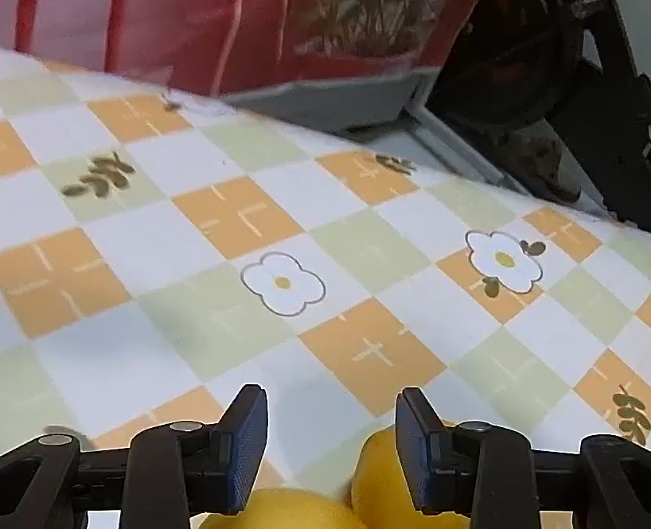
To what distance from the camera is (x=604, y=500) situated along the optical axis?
0.240 ft

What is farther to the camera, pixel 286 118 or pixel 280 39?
pixel 286 118

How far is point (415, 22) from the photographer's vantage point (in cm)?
109.8

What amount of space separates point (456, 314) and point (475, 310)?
0.014m

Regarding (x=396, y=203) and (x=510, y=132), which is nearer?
(x=396, y=203)

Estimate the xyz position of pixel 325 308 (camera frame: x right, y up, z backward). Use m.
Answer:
(0.000, -0.022, -0.302)

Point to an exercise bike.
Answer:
[618,80]

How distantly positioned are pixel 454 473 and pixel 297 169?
291mm

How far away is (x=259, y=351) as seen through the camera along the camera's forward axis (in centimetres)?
27.0

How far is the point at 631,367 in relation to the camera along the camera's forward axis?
0.340 m

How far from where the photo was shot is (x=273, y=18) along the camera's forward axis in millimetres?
875

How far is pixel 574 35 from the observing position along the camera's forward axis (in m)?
1.113

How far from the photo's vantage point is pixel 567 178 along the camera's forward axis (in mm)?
1359

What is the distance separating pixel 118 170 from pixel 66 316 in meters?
0.109

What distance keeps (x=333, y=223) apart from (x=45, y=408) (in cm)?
19.6

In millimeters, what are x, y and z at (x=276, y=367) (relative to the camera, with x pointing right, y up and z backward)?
(-22, -46, -267)

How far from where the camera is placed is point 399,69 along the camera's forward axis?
1176 millimetres

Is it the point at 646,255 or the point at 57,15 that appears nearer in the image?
the point at 646,255
